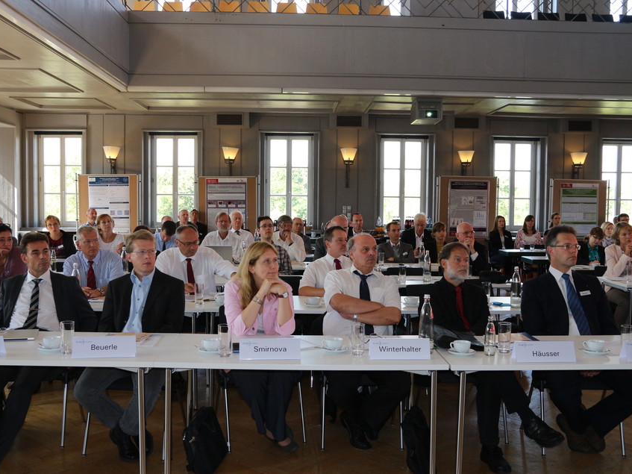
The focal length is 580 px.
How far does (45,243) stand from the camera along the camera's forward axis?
4050mm

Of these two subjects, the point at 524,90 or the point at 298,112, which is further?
the point at 298,112

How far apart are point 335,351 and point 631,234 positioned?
5287 mm

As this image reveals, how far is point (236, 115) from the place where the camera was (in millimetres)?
12553

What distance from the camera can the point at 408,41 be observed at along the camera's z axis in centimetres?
943

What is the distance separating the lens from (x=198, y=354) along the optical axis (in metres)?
3.06

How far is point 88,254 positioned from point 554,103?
8.62 meters

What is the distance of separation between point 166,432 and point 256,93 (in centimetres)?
744

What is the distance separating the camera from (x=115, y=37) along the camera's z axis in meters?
8.61

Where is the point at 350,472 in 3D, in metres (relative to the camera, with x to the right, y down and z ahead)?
(0.20, 1.38, 3.43)

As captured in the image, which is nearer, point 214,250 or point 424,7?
point 214,250

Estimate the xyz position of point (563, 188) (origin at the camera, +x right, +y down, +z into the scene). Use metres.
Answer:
(5.53, -1.08, 12.99)

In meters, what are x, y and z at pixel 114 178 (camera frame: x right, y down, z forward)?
(-4.27, -1.23, 12.46)

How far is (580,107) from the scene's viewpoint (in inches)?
433

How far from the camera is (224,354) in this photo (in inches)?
119

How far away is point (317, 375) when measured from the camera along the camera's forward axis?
403cm

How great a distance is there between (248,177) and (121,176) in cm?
266

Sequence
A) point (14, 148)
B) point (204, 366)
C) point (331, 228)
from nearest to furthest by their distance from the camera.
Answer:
point (204, 366), point (331, 228), point (14, 148)

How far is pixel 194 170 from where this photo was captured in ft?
42.2

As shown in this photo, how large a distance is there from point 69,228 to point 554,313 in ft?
37.1

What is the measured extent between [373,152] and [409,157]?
2.97 ft

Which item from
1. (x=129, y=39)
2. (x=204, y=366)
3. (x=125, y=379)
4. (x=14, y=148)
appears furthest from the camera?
(x=14, y=148)

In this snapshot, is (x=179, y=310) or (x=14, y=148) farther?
(x=14, y=148)
